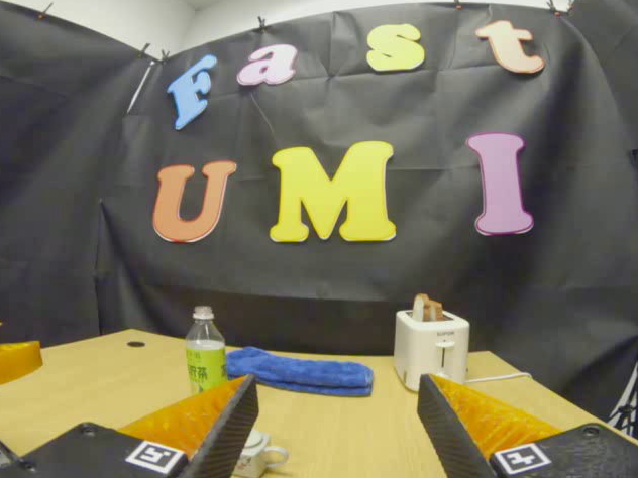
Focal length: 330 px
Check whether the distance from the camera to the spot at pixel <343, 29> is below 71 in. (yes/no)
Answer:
yes
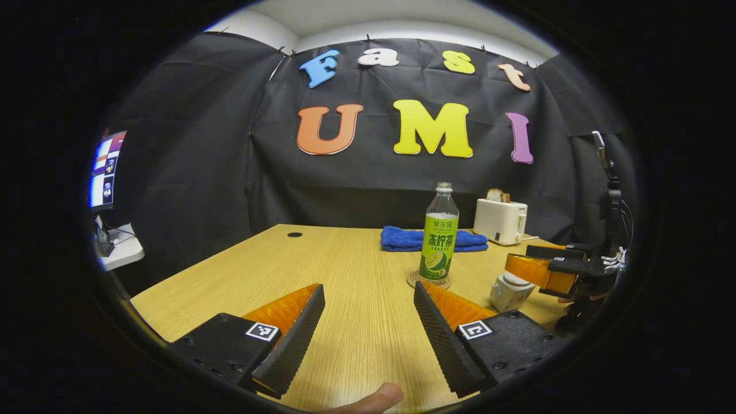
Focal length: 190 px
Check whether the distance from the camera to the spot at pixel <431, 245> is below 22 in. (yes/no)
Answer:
yes
